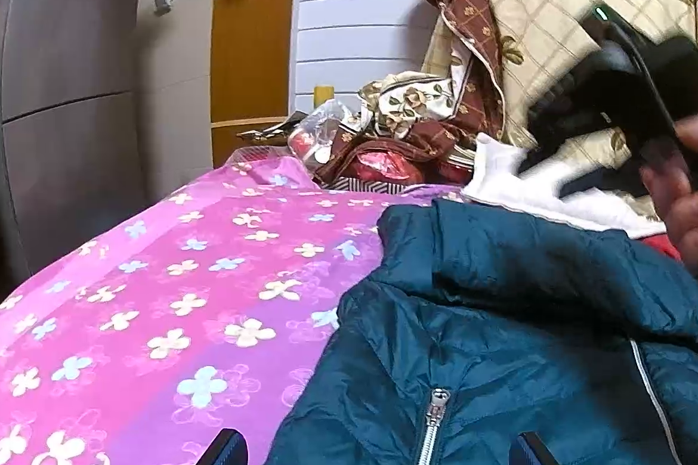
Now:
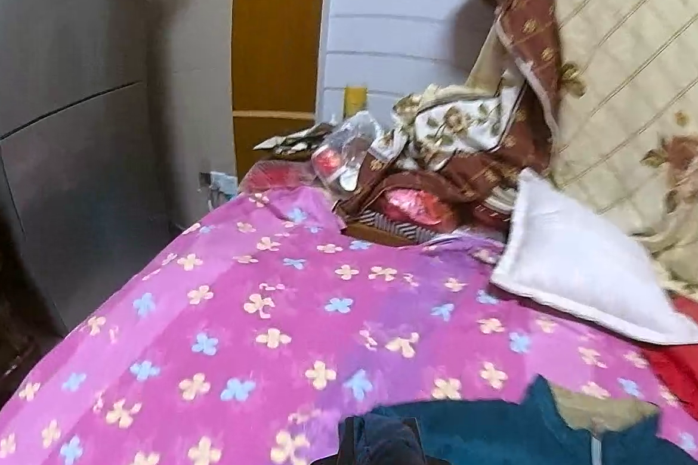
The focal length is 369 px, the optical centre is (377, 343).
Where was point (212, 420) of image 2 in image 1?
[197, 284]
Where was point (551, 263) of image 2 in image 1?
[514, 183]
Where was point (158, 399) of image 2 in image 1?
[143, 281]
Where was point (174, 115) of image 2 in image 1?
[155, 134]
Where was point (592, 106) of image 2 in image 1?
[531, 73]
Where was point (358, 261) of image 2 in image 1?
[337, 198]
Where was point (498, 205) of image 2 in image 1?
[460, 160]
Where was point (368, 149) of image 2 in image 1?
[339, 125]
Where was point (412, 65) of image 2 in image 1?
[372, 64]
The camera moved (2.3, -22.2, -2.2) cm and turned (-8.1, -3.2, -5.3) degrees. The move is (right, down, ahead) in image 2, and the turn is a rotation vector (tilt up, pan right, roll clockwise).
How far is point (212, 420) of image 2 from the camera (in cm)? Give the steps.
Same point in image 1: (197, 284)
Lens distortion: too large to triangulate
Depth: about 38.4 cm
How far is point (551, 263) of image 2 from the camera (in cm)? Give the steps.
Same point in image 1: (514, 183)
Lens distortion: too large to triangulate
Depth: about 58.1 cm
